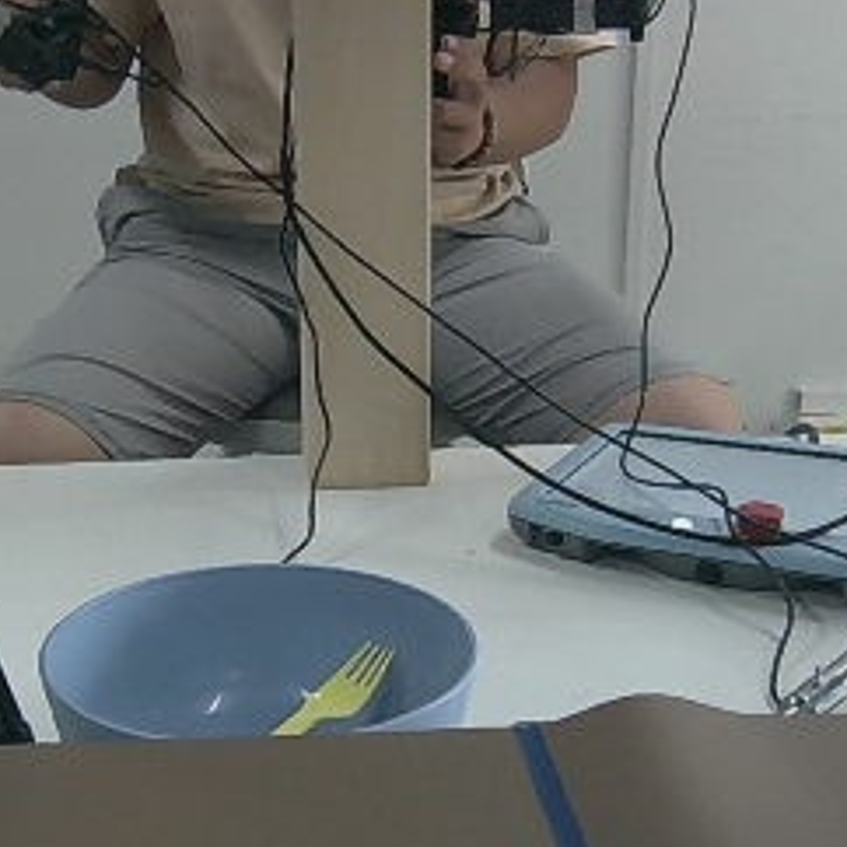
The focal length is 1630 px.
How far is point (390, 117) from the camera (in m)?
1.13
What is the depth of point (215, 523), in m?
1.16
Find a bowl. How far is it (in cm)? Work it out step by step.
Pixel: (215, 652)
Edge pixels: (39, 655), (473, 645)
Size in the image = √((473 - 39)² + (655 - 645)²) = 434 px
Actual size ≈ 19.5 cm
Depth = focal length · actual size / size in the image = 1630 · 19.5 / 434 = 73.2 cm
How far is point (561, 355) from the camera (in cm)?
142.4
